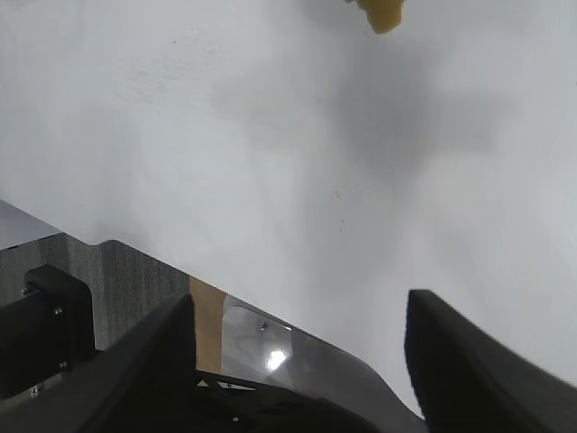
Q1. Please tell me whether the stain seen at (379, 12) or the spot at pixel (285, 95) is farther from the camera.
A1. The spot at pixel (285, 95)

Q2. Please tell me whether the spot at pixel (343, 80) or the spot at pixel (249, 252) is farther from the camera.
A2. The spot at pixel (249, 252)

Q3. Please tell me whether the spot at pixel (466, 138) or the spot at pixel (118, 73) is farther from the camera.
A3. The spot at pixel (118, 73)

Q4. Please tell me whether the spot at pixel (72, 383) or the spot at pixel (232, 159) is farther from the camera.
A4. The spot at pixel (232, 159)

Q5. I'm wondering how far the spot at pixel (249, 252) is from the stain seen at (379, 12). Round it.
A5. 21 centimeters

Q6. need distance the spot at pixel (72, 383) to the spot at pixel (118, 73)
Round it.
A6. 41 centimeters

